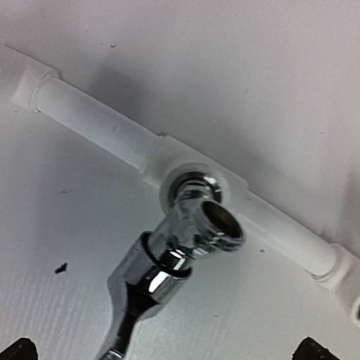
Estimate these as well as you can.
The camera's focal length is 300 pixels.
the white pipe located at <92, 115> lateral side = Left
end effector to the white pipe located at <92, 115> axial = 120 mm
